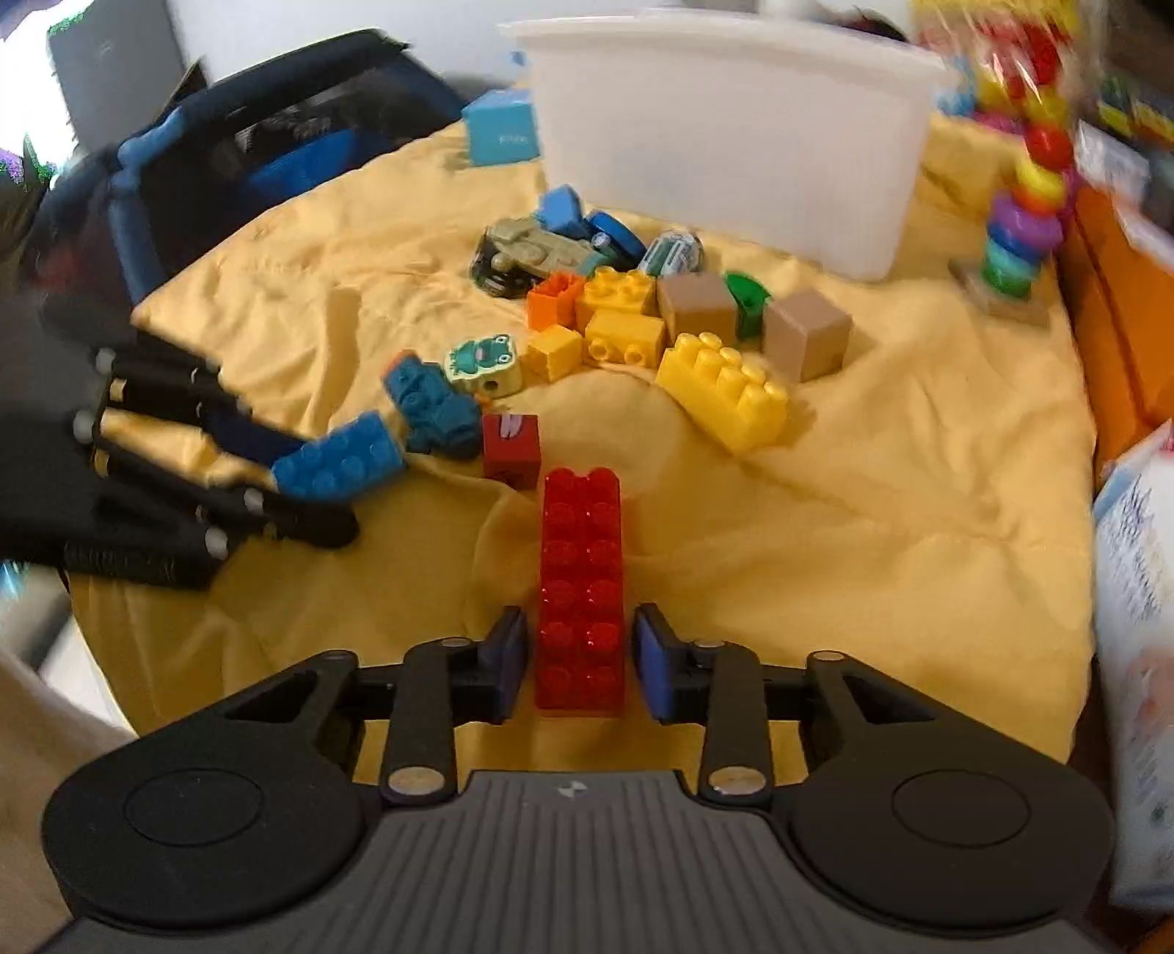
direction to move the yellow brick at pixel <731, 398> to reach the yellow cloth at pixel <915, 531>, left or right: right
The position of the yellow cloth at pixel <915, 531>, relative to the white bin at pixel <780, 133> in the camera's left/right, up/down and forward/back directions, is 14 mm right, 203 mm down and 61 mm back.
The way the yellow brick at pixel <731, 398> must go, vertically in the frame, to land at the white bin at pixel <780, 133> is up.
